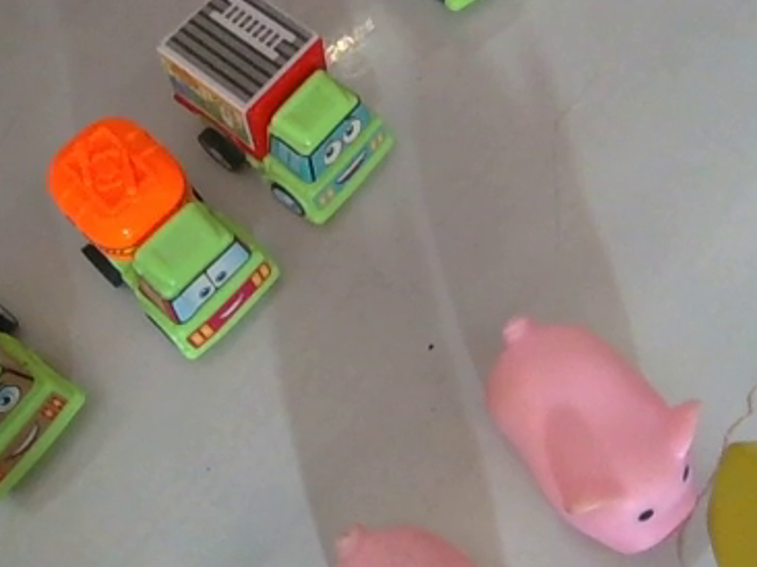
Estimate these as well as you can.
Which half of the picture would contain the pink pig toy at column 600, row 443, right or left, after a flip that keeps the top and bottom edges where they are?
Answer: left
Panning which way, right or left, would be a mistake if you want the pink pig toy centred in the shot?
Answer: left
